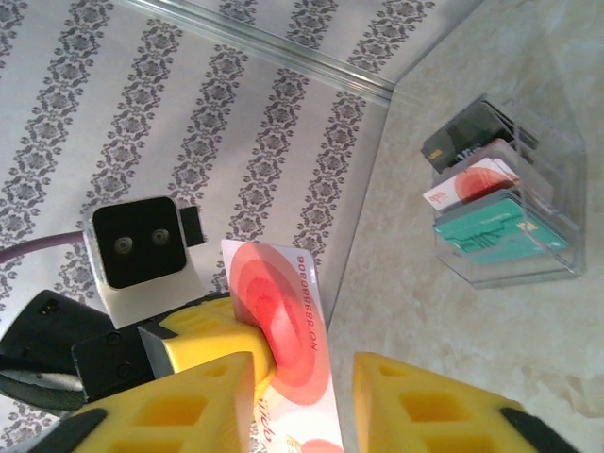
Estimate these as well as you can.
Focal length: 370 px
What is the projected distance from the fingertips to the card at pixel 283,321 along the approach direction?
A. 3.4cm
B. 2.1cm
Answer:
B
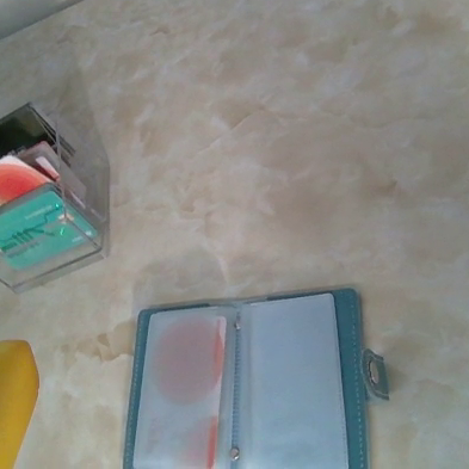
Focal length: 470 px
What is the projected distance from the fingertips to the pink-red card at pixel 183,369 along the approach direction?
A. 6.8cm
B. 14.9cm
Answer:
B
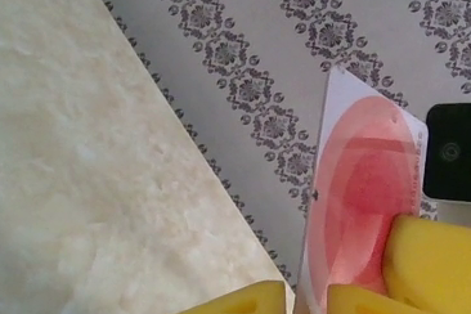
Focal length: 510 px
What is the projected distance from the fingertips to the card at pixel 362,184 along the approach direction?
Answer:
2.2cm
